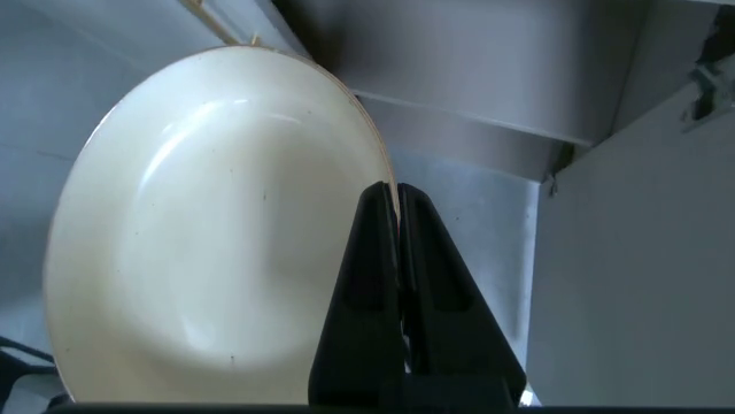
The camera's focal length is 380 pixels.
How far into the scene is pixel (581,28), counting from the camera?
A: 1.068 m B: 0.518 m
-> B: 0.518 m
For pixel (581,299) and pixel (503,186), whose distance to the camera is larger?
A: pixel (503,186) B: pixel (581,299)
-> A: pixel (503,186)
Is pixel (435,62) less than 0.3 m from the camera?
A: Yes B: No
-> B: No
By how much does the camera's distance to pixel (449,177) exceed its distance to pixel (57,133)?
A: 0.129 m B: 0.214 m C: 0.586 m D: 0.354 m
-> D: 0.354 m
